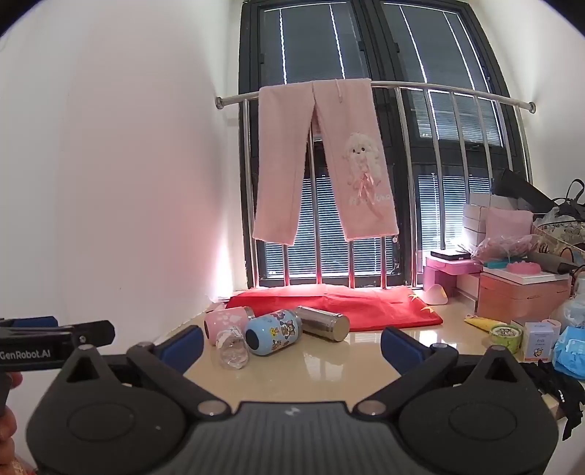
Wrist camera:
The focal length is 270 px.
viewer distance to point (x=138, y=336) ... 58.0 centimetres
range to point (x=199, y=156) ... 91.3 centimetres
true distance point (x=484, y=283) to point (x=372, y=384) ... 44.9 centimetres
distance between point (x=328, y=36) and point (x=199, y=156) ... 95.8 centimetres
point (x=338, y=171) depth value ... 95.2 centimetres
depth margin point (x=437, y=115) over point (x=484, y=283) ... 35.8 centimetres
